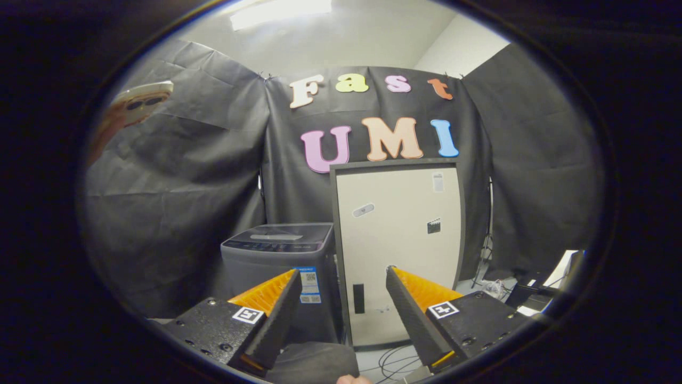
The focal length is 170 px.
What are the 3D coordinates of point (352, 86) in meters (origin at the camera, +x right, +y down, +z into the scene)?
(0.051, -0.863, 0.941)

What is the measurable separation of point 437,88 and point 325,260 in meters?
1.385

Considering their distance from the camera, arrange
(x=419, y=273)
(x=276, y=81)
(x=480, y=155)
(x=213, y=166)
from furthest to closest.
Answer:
(x=276, y=81)
(x=480, y=155)
(x=213, y=166)
(x=419, y=273)

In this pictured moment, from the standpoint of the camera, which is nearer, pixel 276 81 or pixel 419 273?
pixel 419 273

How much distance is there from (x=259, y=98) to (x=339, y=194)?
1.080m

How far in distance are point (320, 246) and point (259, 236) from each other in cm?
27.2

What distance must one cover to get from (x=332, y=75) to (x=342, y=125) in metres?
0.535

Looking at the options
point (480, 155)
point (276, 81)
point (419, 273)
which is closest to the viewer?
point (419, 273)

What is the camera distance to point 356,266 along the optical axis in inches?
15.95

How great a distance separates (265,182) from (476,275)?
5.362ft

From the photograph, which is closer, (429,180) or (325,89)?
(429,180)

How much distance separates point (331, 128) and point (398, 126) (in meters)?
0.394

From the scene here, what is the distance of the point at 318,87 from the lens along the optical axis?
96.2 centimetres

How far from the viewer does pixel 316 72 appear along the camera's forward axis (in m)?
0.964

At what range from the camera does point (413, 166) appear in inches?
16.04

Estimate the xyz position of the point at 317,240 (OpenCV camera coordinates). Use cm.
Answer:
(-8.1, 14.1, 49.7)

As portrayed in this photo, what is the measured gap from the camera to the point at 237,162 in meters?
0.766

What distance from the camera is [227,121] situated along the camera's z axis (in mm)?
688

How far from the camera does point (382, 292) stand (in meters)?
0.403

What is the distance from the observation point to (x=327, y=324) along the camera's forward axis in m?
0.392

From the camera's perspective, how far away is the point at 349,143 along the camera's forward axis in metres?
0.938

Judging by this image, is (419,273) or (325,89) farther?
(325,89)

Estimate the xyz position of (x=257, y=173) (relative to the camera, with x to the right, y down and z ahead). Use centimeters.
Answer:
(-50.8, -16.9, 91.4)
